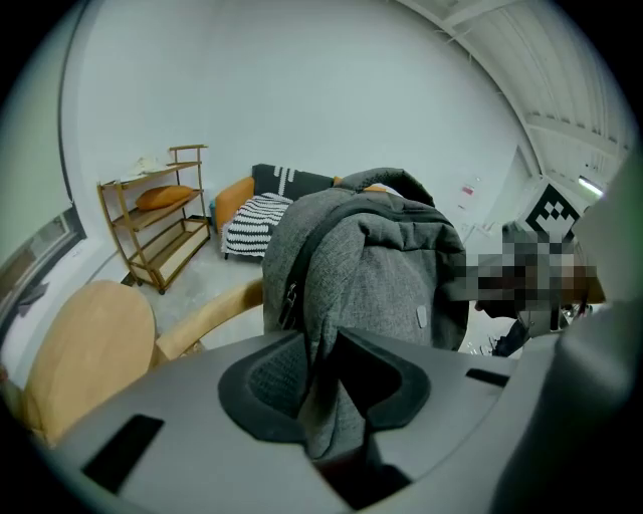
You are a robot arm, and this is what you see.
depth from camera for the spot at (458,192)
Use feet. Round it.
Answer:
6 feet.
What is the Euclidean distance between the spot at (458,192) and the spot at (419,130), in feet? Round it.
Answer:
4 feet.
Given the spot at (419,130) and the spot at (245,318), return the one farther from the camera.
Answer:
The spot at (419,130).
